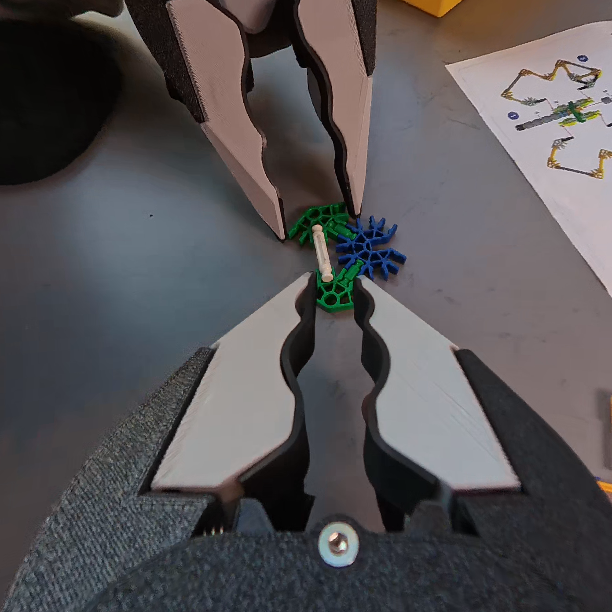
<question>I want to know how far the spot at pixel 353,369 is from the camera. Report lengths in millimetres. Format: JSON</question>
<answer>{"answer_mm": 167}</answer>
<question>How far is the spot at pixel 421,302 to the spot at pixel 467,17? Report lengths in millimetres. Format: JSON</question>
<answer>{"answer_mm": 243}</answer>
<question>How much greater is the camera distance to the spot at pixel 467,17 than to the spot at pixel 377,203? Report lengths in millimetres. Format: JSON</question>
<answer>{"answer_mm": 61}</answer>
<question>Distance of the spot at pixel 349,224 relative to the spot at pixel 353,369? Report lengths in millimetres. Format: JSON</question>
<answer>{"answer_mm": 81}</answer>
